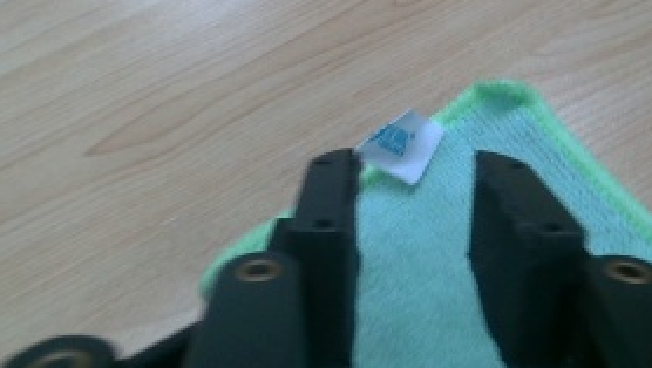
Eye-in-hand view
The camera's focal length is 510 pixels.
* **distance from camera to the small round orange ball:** not visible
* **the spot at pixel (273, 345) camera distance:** 5.9 centimetres
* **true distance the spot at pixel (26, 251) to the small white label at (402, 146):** 12.0 centimetres
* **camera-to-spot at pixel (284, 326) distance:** 6.3 centimetres
